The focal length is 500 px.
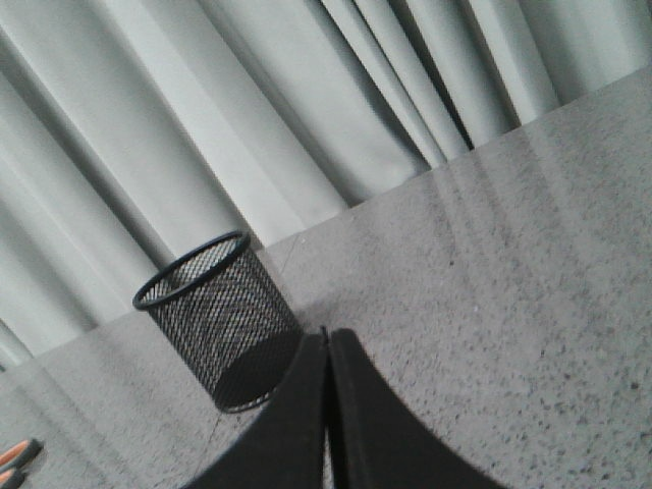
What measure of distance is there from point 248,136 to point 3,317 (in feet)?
1.658

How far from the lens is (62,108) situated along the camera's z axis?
2.053 ft

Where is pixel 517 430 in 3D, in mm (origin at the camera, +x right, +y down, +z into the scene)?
(77, 81, 208)

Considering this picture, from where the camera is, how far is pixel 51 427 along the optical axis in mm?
481

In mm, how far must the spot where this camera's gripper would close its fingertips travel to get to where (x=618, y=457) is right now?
126

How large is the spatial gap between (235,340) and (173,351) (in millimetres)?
205

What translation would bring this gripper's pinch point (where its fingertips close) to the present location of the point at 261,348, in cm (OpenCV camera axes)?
(-4.5, 4.3, 20.7)

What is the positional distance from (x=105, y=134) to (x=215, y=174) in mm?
142

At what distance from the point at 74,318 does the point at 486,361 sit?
698mm

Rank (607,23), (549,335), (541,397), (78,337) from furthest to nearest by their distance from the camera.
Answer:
(78,337)
(607,23)
(549,335)
(541,397)

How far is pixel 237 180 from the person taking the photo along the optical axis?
643mm

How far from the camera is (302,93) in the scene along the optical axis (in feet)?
2.031

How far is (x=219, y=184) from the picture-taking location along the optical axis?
0.685 metres

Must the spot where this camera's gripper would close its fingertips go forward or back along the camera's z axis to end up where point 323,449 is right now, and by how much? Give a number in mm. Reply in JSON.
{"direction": "back", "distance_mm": 48}

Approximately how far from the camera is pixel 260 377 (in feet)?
1.065

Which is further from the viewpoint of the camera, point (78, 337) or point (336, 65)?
point (78, 337)

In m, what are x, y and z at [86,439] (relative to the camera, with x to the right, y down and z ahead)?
(-0.202, 0.171, 0.418)

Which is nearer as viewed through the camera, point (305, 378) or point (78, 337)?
point (305, 378)

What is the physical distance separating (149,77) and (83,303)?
0.370 m

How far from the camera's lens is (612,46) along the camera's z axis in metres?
0.540

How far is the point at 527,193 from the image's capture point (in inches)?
15.77

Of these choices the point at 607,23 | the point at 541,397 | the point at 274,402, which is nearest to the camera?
the point at 274,402

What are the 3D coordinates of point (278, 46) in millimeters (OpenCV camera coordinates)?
(-61, -225, 600)

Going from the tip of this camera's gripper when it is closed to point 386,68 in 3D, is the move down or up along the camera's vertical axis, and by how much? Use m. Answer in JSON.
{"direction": "up", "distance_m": 0.219}

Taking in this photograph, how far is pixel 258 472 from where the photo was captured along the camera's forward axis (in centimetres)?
6.3

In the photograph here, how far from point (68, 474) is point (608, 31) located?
2.137ft

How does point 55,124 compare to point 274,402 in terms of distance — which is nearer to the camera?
point 274,402
